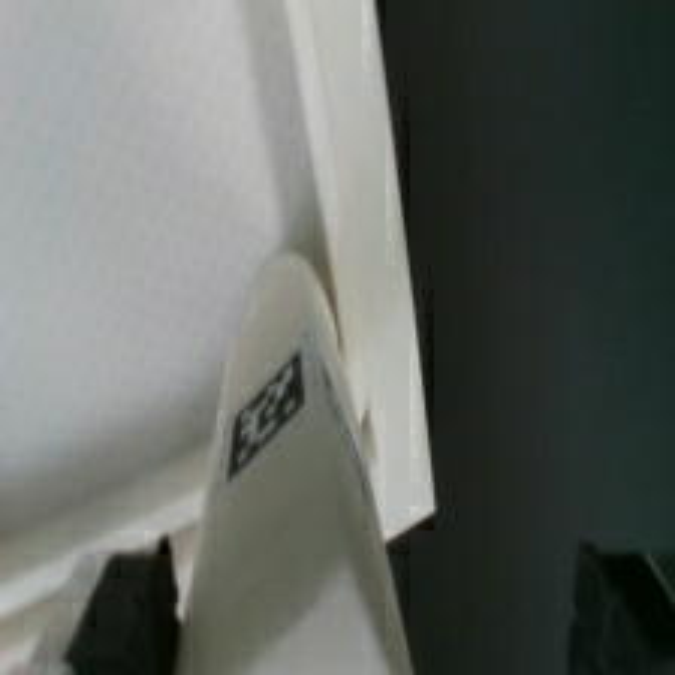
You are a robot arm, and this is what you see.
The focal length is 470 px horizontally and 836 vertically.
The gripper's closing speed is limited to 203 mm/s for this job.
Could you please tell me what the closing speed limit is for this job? The closing speed limit is 203 mm/s.
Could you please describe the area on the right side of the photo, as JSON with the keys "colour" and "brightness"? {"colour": "dark grey, nearly black", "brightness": "dark"}
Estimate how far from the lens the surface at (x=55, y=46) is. Approximately 0.170 m
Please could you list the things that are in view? In view are a white piece with a rounded tip and a black-and-white marker, a larger white object with a raised edge, and dark gripper fingers.
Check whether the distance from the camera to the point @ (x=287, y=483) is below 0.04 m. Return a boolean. False
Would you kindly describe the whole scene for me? A white piece with a rounded tip and a black-and-white square-patterned marker rises from the bottom of the view. It sits by the corner of a larger white object that has a raised edge and a pale grey inner area. The right side is dark and plain, and dark gripper fingers show at the lower left and lower right.
